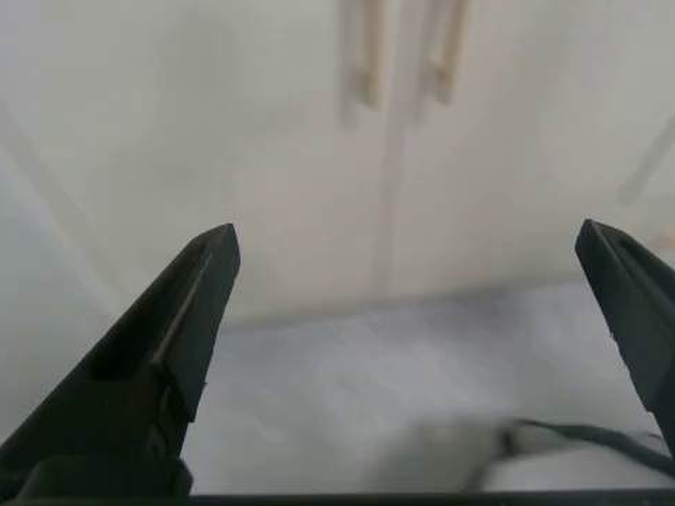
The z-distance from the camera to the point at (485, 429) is 83.0cm.
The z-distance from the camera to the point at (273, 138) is 52.8cm.
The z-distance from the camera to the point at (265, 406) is 86.6cm.
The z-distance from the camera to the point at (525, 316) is 97.1cm.
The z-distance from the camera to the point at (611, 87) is 54.8cm.
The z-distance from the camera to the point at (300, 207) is 62.5cm.
